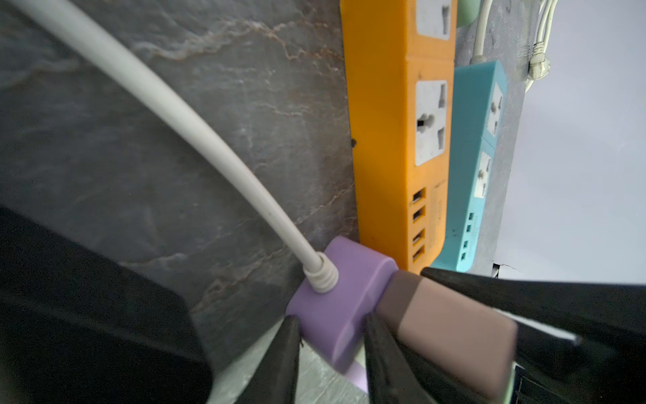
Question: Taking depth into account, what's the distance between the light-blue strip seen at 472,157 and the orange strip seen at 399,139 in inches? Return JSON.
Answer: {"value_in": 4.4}

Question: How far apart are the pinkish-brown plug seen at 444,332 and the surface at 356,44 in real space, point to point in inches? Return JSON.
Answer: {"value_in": 4.4}

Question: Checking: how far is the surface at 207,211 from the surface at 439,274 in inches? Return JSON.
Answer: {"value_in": 3.9}

